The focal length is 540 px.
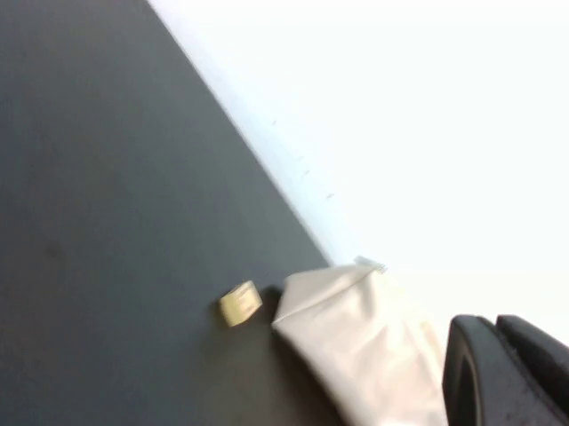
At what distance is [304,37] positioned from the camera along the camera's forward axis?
0.523 meters

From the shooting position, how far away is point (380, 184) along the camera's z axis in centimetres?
59.4

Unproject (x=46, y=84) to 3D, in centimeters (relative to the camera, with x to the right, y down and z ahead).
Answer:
(-13.5, -7.8, 31.3)

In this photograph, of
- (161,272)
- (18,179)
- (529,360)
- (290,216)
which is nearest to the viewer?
(529,360)

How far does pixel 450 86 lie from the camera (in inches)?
20.87

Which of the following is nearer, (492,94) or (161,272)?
(161,272)

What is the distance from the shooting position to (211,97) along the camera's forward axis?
0.547 meters

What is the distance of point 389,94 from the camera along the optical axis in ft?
1.783

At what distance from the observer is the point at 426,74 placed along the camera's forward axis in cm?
52.9

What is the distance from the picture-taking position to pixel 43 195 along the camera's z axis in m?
0.268

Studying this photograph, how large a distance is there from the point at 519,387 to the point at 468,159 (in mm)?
524

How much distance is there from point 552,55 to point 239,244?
34.0 cm

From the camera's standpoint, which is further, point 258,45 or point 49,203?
point 258,45

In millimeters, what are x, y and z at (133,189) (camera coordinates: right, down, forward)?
(-94, -20, 343)

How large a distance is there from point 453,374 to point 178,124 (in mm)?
377

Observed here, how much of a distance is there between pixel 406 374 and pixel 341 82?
0.949 ft

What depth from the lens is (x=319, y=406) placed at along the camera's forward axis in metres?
0.449

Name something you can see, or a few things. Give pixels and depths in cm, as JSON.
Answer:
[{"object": "pouch", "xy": [364, 347], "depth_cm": 47.3}, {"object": "eraser", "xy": [241, 304], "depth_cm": 38.3}]
